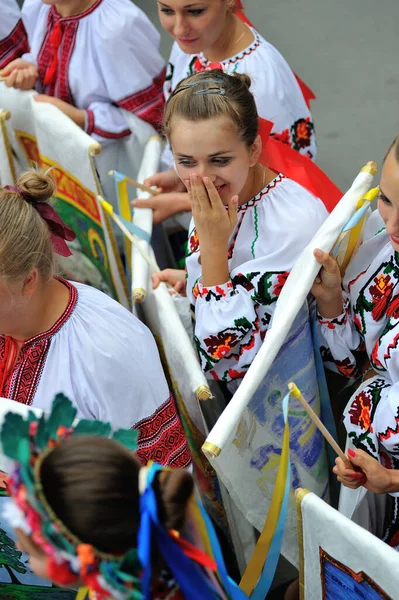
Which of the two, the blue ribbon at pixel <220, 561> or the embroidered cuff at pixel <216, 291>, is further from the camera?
The embroidered cuff.
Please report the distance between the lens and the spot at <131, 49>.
About 2.76 m.
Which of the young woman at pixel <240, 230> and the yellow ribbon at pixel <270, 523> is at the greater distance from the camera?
The young woman.
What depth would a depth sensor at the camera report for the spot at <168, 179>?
About 2.65 m.
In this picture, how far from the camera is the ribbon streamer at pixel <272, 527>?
About 1.78 m.
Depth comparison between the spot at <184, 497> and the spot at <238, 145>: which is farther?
The spot at <238, 145>.
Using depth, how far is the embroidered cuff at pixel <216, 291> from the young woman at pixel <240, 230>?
About 0.16 m.
